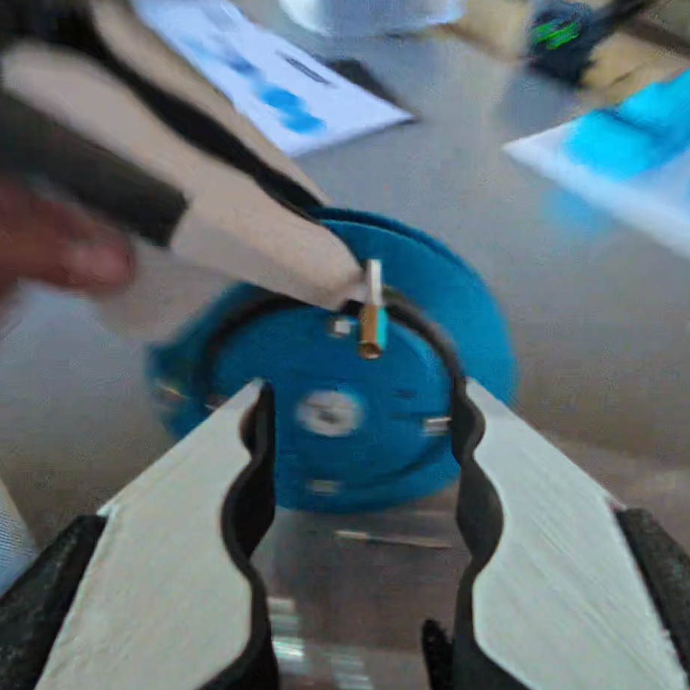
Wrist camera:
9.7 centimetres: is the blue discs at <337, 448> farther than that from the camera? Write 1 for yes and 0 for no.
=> 1
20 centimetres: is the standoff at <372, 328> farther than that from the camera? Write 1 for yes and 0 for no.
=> 0
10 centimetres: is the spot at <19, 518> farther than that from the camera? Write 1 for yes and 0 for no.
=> 1
